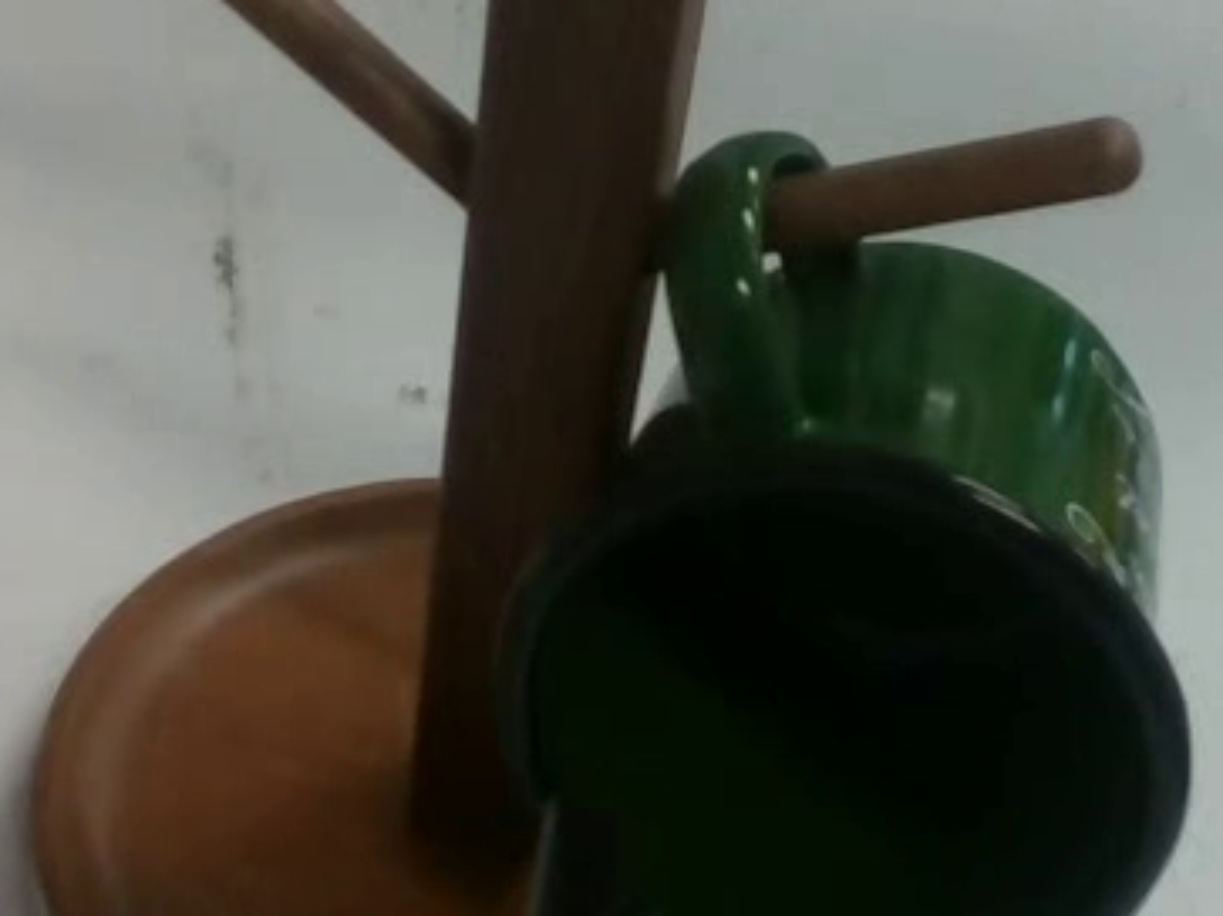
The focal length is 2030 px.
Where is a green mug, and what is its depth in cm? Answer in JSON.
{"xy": [854, 671], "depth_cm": 32.9}
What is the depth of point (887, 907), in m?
0.294
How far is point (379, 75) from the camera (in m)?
0.261
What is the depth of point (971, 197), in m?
0.245
